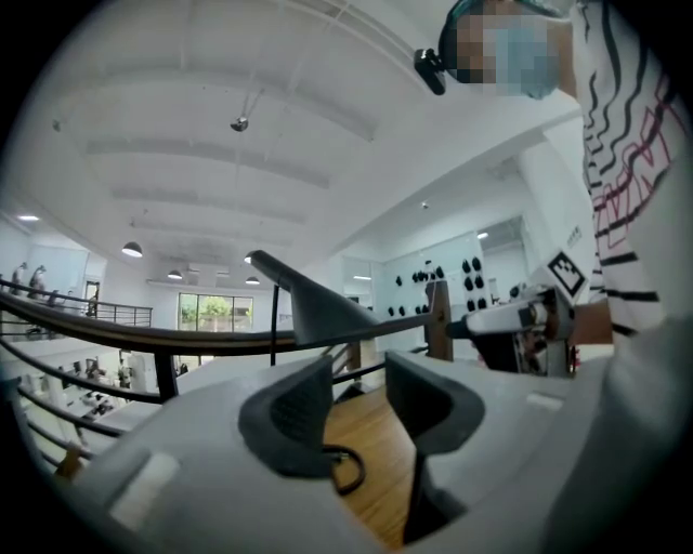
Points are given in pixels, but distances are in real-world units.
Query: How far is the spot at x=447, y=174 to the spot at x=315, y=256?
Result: Approximately 10.2 ft
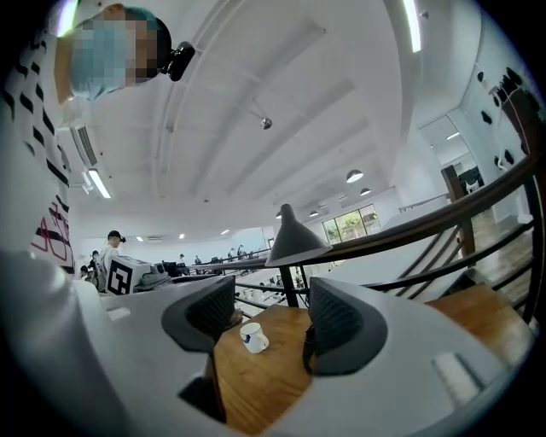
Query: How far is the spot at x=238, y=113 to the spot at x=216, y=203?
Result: Approximately 13.2 ft
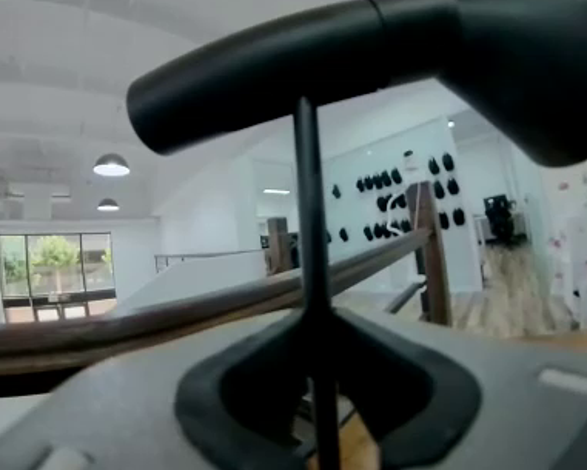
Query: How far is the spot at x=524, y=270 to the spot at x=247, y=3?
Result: Approximately 17.4 ft
